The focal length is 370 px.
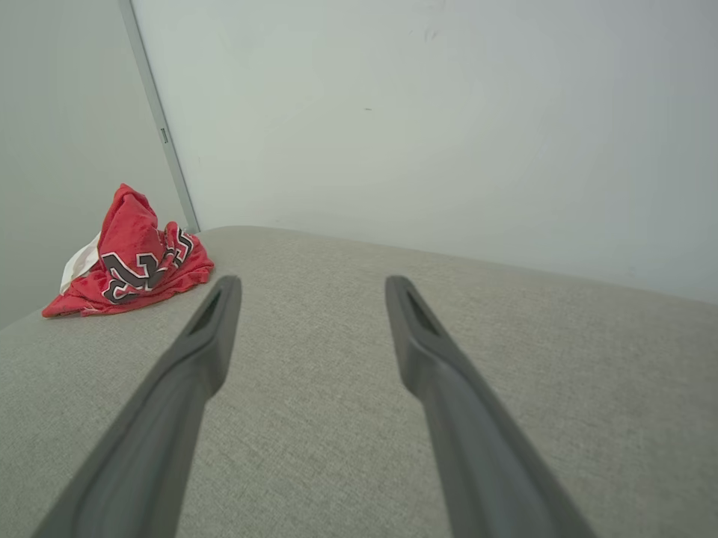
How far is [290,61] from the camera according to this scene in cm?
62.6

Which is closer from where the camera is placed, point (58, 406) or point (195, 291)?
point (58, 406)

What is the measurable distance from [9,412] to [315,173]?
57.5 cm

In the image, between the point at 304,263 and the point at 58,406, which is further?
the point at 304,263

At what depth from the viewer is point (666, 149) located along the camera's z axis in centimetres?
43.1

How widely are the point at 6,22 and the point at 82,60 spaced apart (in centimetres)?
14.0

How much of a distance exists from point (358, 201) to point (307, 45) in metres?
0.276

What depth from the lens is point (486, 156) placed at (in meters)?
0.531

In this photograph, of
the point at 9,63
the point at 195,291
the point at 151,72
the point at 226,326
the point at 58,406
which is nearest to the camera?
the point at 226,326

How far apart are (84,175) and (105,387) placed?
0.684 metres

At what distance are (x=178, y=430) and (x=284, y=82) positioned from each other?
27.69 inches

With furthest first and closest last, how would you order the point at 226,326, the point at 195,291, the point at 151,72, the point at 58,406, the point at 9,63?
1. the point at 151,72
2. the point at 9,63
3. the point at 195,291
4. the point at 58,406
5. the point at 226,326

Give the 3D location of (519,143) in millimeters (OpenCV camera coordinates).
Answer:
(209, -165, 504)

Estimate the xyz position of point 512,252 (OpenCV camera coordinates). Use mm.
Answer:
(225, -25, 570)

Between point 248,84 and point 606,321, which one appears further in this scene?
point 248,84

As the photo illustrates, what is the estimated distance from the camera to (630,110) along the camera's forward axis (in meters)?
0.432

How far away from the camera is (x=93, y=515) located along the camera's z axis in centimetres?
4.7

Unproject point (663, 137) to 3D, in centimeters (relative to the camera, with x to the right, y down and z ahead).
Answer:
(33.3, -14.5, 42.8)

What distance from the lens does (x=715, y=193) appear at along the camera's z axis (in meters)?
0.426

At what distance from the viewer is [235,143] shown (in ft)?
2.564

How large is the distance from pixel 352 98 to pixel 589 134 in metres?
0.336

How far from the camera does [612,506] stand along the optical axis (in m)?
0.188

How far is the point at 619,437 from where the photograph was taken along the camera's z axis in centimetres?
22.1
